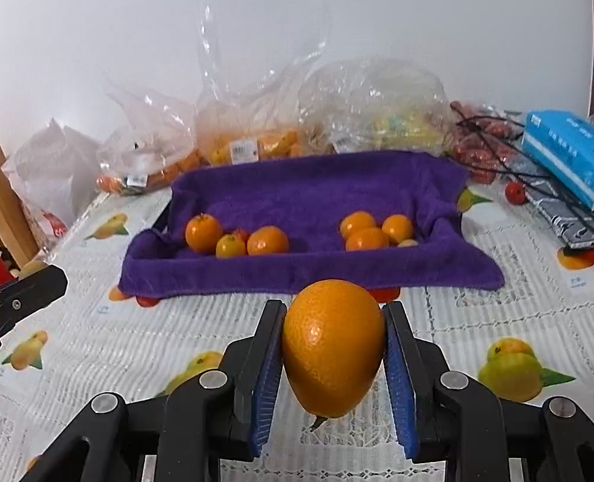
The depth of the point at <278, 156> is 0.542 metres.
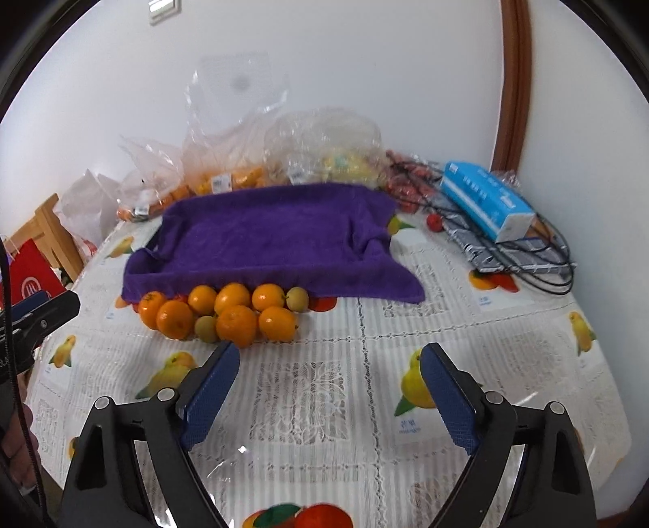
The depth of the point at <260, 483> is 0.135 metres.
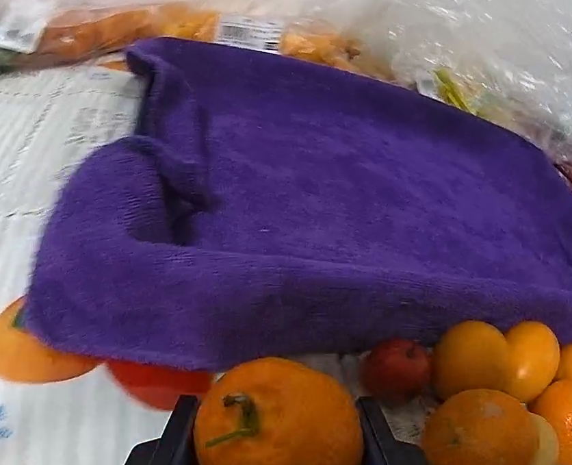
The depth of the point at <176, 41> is 0.251 metres.
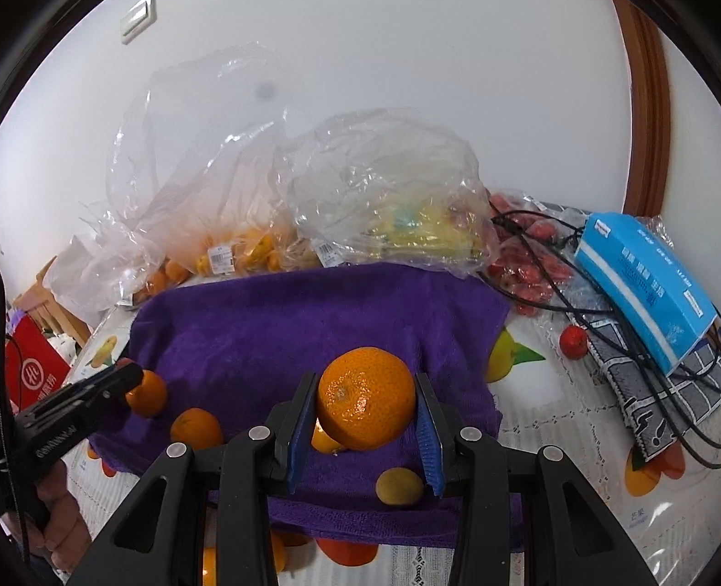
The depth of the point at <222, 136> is 0.352 metres.
